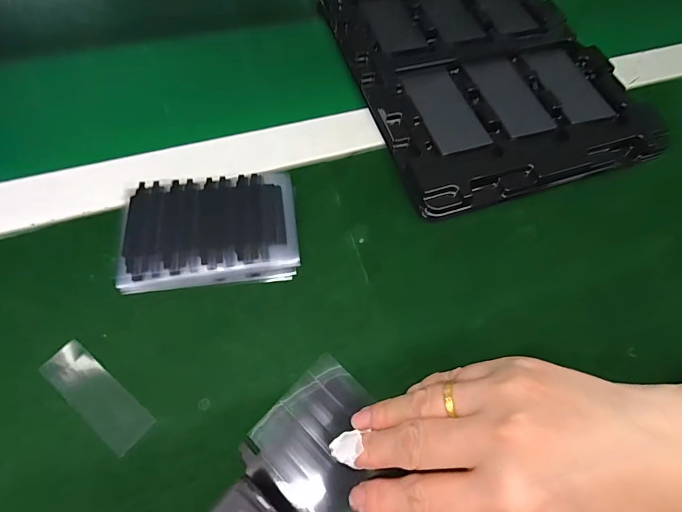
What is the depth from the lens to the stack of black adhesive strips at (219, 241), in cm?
24.7
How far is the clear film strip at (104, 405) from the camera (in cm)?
20.0
